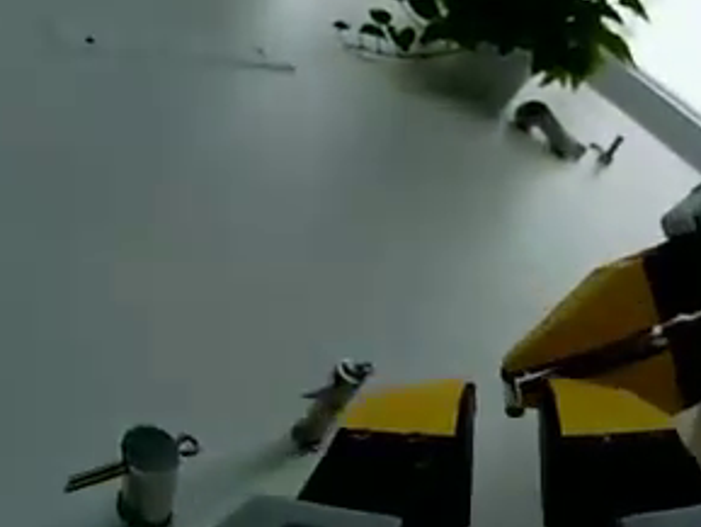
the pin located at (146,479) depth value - 14.9cm.
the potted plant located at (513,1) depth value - 73.4cm.
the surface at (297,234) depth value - 37.1cm.
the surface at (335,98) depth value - 57.2cm.
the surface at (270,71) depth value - 54.6cm.
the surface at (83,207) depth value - 29.0cm.
